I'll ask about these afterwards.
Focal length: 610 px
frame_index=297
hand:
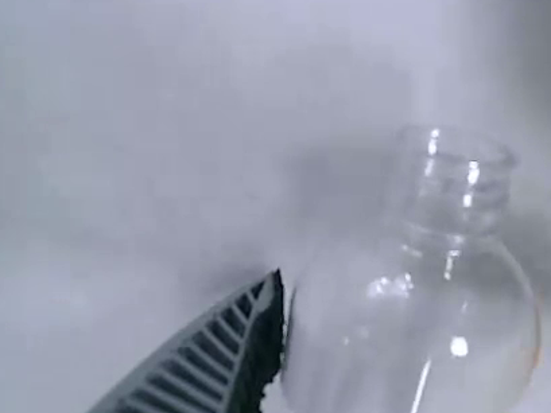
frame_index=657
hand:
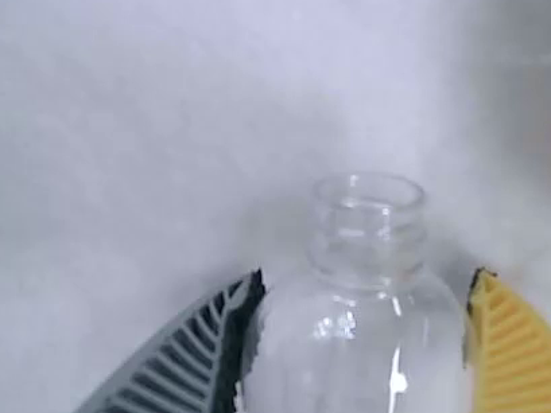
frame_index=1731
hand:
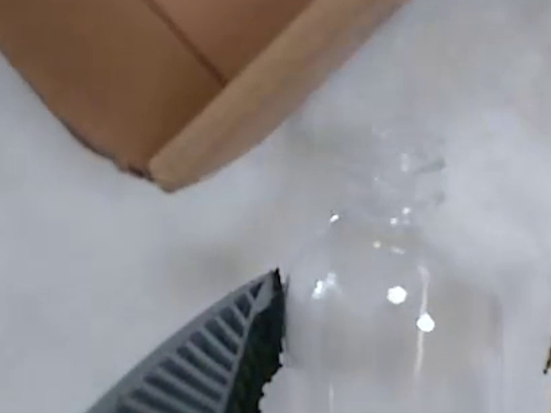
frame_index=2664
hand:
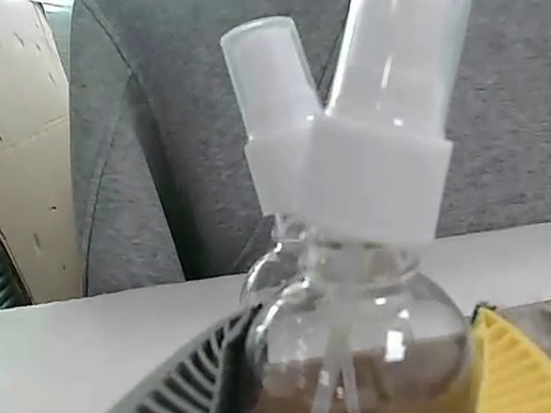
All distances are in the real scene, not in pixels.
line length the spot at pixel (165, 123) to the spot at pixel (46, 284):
34 inches.
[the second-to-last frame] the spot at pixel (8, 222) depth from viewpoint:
6 inches.
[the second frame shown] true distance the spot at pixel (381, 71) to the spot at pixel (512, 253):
2 inches.
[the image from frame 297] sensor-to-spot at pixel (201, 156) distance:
5 inches.
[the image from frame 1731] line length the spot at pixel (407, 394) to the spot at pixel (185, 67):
3 inches.
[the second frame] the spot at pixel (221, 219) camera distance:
5 inches.
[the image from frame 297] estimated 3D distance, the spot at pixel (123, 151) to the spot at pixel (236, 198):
1 inch.
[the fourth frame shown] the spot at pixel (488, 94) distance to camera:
14 inches.
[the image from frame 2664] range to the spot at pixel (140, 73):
15 inches.
